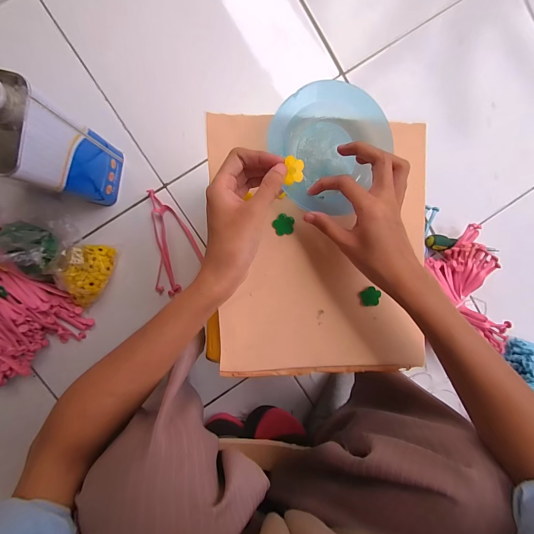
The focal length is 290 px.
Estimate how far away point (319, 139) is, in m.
0.286
